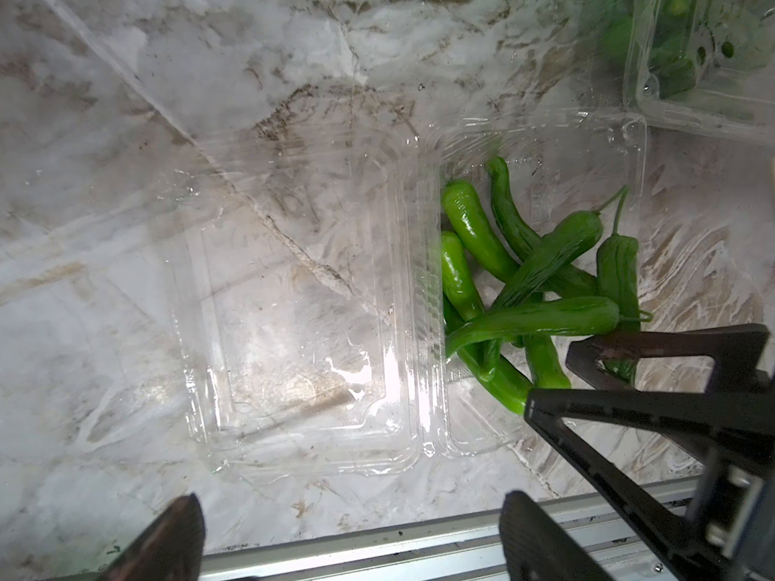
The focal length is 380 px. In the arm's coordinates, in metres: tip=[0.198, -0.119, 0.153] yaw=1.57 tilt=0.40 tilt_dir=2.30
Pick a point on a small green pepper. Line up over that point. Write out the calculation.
Small green pepper: at (511, 387)
Where the gripper would land: (285, 336)
Error right in the picture ≈ 0.122 m
Error up in the picture ≈ -0.026 m
Picture right, in the arm's axes = (cos(yaw), sin(yaw)) = (cos(1.57), sin(1.57)) = (0.001, 1.000)
Picture up, in the arm's axes = (-sin(yaw), cos(yaw)) = (-1.000, 0.001)
Move = error right * picture right + error up * picture up = 0.122 * (0.001, 1.000) + (-0.026) * (-1.000, 0.001) = (0.026, 0.122) m
Target = tip + move = (0.198, -0.119) + (0.026, 0.122) = (0.224, 0.003) m
Distance to move = sqrt(0.026^2 + 0.122^2) = 0.125 m
Lined up before the move (within 0.02 m)? 0.125 >= 0.02, so no
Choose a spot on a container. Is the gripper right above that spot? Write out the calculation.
Container: at (574, 155)
Where the gripper would land: (285, 336)
Error right in the picture ≈ 0.202 m
Error up in the picture ≈ 0.104 m
Picture right, in the arm's axes = (cos(yaw), sin(yaw)) = (cos(1.57), sin(1.57)) = (0.001, 1.000)
Picture up, in the arm's axes = (-sin(yaw), cos(yaw)) = (-1.000, 0.001)
Move = error right * picture right + error up * picture up = 0.202 * (0.001, 1.000) + 0.104 * (-1.000, 0.001) = (-0.104, 0.202) m
Target = tip + move = (0.198, -0.119) + (-0.104, 0.202) = (0.094, 0.083) m
Distance to move = sqrt((-0.104)^2 + 0.202^2) = 0.227 m
Lined up (within 0.02 m)? 0.227 >= 0.02, so no
